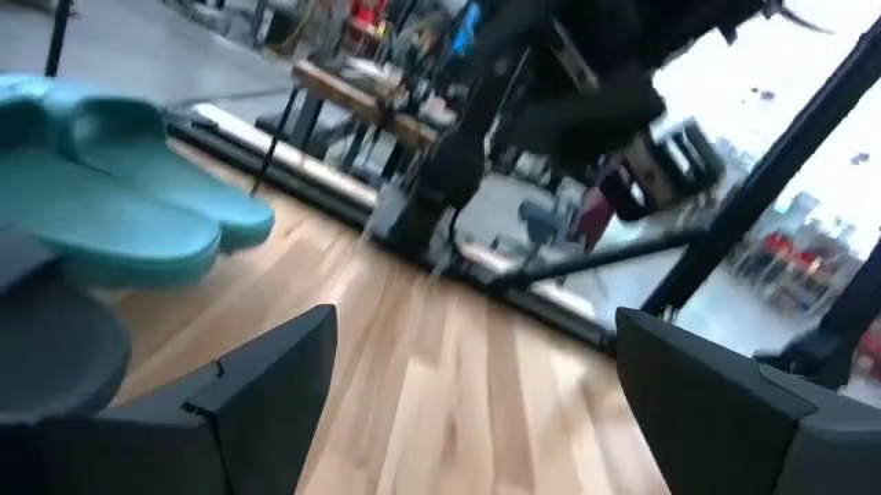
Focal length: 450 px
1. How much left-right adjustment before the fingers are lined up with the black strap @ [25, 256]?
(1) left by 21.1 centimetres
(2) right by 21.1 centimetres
1
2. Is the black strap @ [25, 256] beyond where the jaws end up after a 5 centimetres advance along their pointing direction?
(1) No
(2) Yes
2
